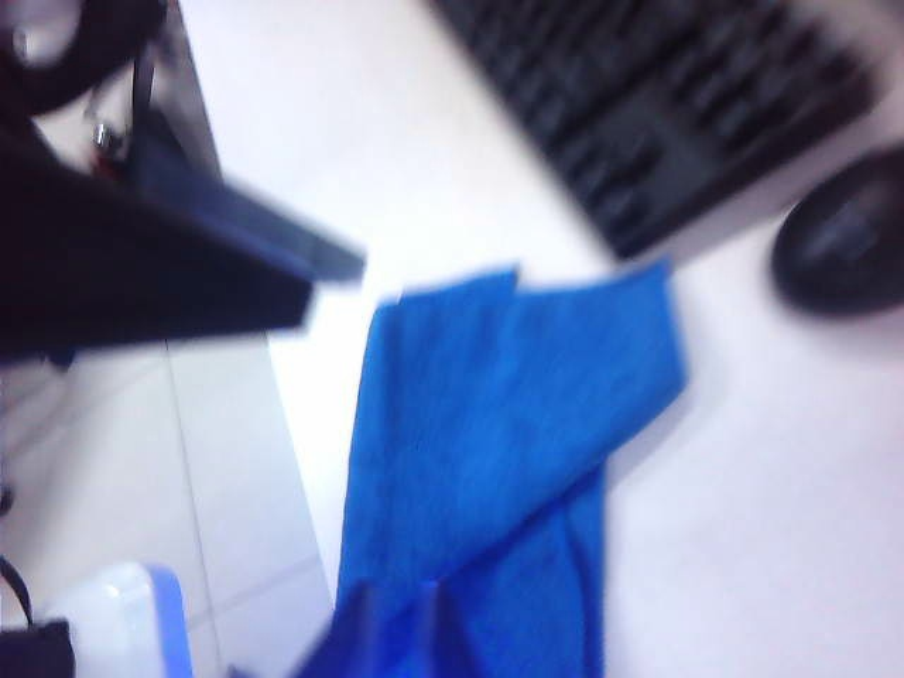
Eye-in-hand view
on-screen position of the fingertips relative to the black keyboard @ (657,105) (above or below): below
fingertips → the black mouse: 227 millimetres
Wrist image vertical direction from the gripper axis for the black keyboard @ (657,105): up
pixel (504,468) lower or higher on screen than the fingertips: higher
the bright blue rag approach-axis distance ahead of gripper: 186 millimetres
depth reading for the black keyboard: 304 millimetres
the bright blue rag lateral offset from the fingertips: 24 millimetres right
